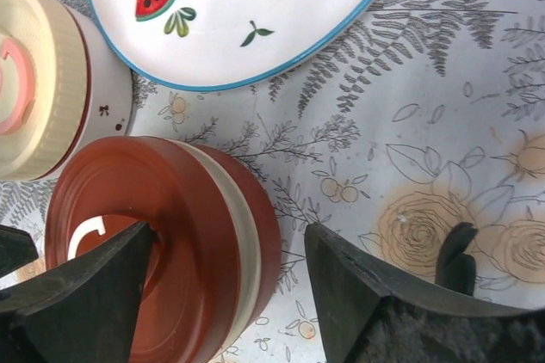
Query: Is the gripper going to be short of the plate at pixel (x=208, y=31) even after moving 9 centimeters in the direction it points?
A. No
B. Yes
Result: B. Yes
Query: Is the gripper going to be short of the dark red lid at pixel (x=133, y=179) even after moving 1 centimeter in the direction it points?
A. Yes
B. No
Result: A. Yes
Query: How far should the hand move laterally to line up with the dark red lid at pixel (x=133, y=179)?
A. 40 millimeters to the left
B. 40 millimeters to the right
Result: A. 40 millimeters to the left
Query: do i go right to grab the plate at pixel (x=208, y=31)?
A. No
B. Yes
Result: A. No
